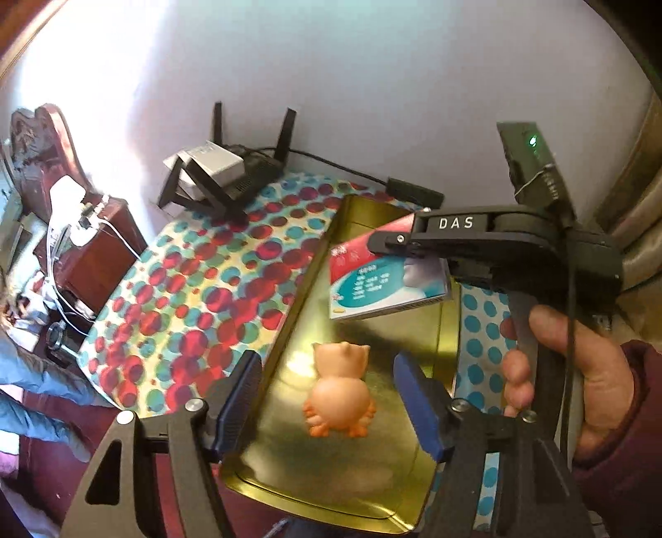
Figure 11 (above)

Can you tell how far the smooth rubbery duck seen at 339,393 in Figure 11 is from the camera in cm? About 17.8 cm
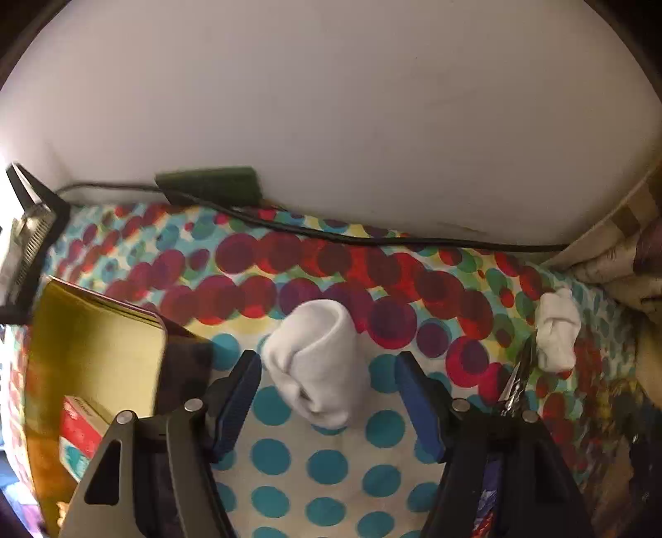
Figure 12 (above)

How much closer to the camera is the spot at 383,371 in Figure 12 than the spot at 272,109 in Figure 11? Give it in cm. 20.0 cm
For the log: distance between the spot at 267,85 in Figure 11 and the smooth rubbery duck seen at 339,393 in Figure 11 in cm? About 43.5 cm
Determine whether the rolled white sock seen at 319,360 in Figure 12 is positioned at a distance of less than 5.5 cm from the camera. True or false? False
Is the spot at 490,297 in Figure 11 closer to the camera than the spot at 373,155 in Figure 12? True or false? False
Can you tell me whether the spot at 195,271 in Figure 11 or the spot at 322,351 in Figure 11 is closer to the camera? The spot at 322,351 in Figure 11
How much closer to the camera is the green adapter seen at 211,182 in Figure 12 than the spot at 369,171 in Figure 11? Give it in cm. 22.1 cm
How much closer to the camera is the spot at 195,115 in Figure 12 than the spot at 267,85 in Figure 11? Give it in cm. 18.6 cm
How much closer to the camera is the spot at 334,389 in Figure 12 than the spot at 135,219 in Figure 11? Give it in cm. 64.0 cm
